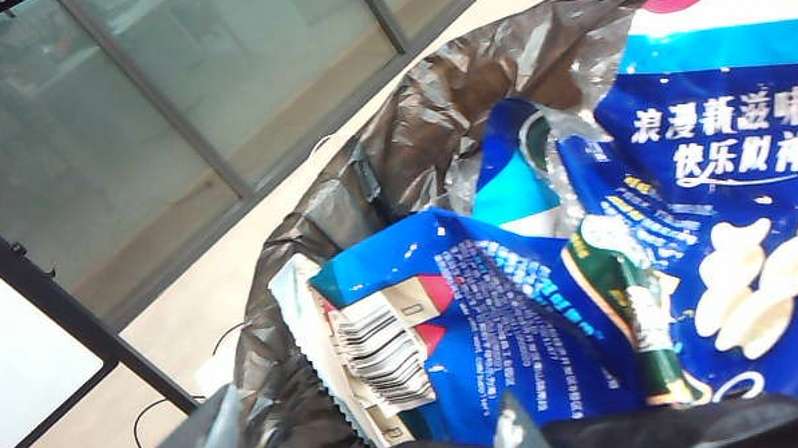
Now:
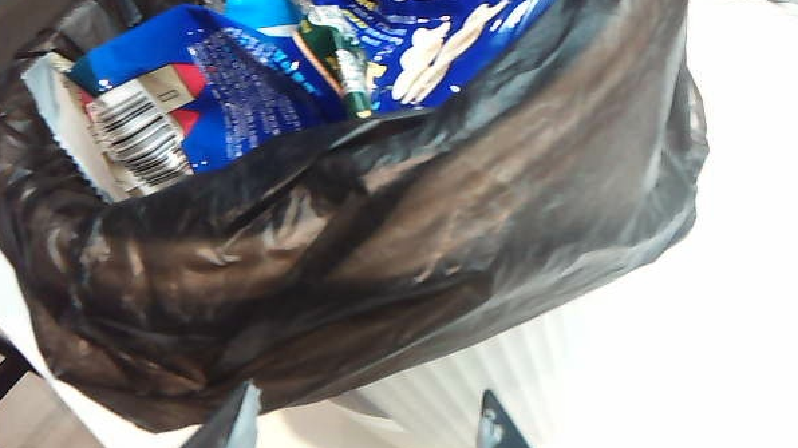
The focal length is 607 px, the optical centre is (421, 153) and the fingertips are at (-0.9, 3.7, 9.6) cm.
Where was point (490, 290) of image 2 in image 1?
out of view
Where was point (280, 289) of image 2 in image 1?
out of view
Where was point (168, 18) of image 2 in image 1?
[413, 222]
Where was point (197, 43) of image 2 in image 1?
[445, 251]
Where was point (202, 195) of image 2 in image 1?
out of view
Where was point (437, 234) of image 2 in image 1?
out of view
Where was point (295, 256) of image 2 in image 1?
out of view
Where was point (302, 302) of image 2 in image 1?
out of view
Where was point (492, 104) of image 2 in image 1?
out of view
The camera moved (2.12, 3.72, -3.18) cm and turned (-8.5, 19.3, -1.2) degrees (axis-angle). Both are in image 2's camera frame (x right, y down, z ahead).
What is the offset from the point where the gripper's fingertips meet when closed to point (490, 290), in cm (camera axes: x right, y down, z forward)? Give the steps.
Match in image 1: out of view, so can't triangulate
Depth: about 13.9 cm
Right of the camera = (x - centre x) * depth / focal length = (490 - 421) * 13.9 / 607 = 1.6 cm
Down from the camera = (y - centre y) * depth / focal length = (290 - 153) * 13.9 / 607 = 3.1 cm
Offset = (right, down, depth) - fingertips = (1.6, 3.1, 13.9) - (-0.9, 3.7, 9.6) = (2.5, -0.6, 4.3) cm
Would the fingertips close on that exact spot? no
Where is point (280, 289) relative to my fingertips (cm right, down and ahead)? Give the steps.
Match in image 1: out of view, so can't triangulate
Depth: about 13.5 cm
Right of the camera = (x - centre x) * depth / focal length = (280 - 421) * 13.5 / 607 = -3.1 cm
Down from the camera = (y - centre y) * depth / focal length = (289 - 153) * 13.5 / 607 = 3.0 cm
Offset = (right, down, depth) - fingertips = (-3.1, 3.0, 13.5) - (-0.9, 3.7, 9.6) = (-2.2, -0.7, 3.9) cm
Would the fingertips close on that exact spot? no
